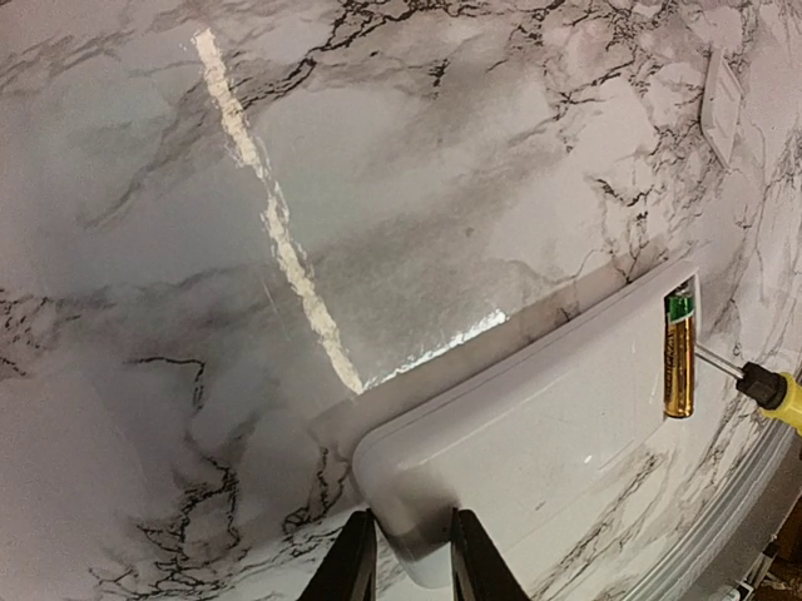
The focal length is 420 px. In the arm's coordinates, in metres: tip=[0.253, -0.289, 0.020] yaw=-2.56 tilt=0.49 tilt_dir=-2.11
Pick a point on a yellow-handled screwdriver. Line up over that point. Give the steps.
Yellow-handled screwdriver: at (775, 391)
Going straight down, the gripper lands at: (413, 528)
Offset right in the image ≈ 0.134 m
Offset up in the image ≈ 0.014 m
Image right, in the arm's axes = (cos(yaw), sin(yaw)) = (cos(-2.56), sin(-2.56)) = (-0.836, -0.549)
Image up, in the arm's axes = (-sin(yaw), cos(yaw)) = (0.549, -0.836)
Move = offset right · image right + offset up · image up = 0.134 · (-0.836, -0.549) + 0.014 · (0.549, -0.836) = (-0.104, -0.085) m
New position = tip + move = (0.253, -0.289) + (-0.104, -0.085) = (0.149, -0.374) m
Length of the move = √((-0.104)² + (-0.085)²) = 0.134 m
Lined up already (within 0.02 m)? 0.134 ≥ 0.02, so no
